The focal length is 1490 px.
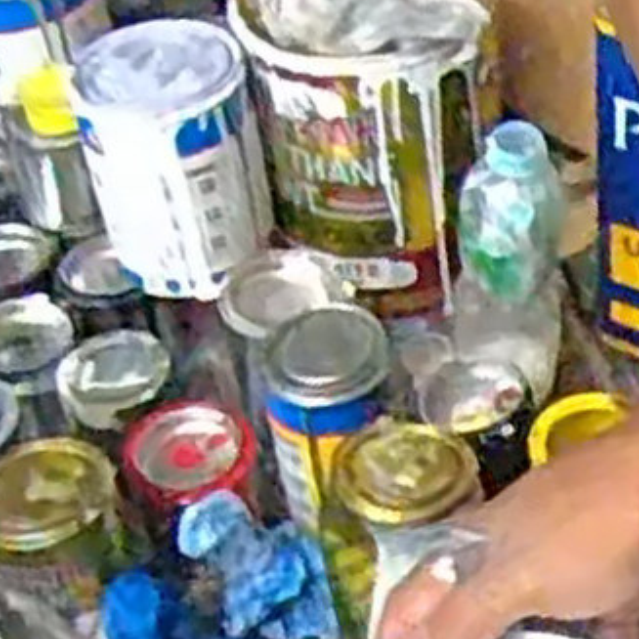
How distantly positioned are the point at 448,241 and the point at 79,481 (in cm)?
31.2

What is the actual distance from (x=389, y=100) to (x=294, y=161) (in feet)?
0.291

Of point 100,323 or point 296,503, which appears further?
point 100,323

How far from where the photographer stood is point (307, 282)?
2.960ft

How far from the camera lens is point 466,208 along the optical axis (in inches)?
31.91

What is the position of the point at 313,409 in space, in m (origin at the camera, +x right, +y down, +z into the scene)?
(-0.003, 0.047, 0.782)

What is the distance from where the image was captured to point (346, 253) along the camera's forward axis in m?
0.957

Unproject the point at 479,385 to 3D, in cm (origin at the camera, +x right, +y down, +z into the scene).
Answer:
(9.3, 3.8, 85.6)

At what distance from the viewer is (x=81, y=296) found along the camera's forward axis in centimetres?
95.2

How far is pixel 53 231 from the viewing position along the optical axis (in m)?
0.985

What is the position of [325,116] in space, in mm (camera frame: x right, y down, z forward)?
(4, -121, 891)

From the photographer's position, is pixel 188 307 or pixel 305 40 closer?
pixel 305 40

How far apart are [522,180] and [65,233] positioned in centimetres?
33.6

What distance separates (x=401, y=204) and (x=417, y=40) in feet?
0.404

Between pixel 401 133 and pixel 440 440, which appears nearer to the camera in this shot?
pixel 440 440

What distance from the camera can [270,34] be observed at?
33.90 inches

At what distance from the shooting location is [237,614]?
2.574 ft

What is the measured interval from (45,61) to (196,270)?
19.1 centimetres

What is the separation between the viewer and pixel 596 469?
49.3cm

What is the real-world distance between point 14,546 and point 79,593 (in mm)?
45

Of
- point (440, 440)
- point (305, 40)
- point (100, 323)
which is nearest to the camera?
point (440, 440)

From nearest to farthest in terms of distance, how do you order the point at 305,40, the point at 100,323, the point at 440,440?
1. the point at 440,440
2. the point at 305,40
3. the point at 100,323

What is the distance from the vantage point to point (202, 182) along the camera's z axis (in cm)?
88.0
